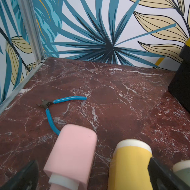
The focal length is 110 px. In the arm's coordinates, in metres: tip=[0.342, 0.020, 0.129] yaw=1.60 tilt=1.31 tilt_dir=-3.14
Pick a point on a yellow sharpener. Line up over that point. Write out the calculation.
Yellow sharpener: pixel (129, 169)
Going straight down, the gripper lands at: (89, 179)
Error right in the picture ~ 0.043 m
Error up in the picture ~ 0.007 m
Picture right, in the arm's axes = (cos(yaw), sin(yaw)) = (cos(1.60), sin(1.60)) = (-0.029, 1.000)
Picture up, in the arm's axes = (-sin(yaw), cos(yaw)) = (-1.000, -0.029)
Move = error right * picture right + error up * picture up = 0.043 * (-0.029, 1.000) + 0.007 * (-1.000, -0.029) = (-0.008, 0.043) m
Target = tip + move = (0.342, 0.020) + (-0.008, 0.043) = (0.334, 0.063) m
Length of the move = sqrt((-0.008)**2 + 0.043**2) = 0.044 m
Lined up to begin with (within 0.02 m)? 0.044 >= 0.02, so no
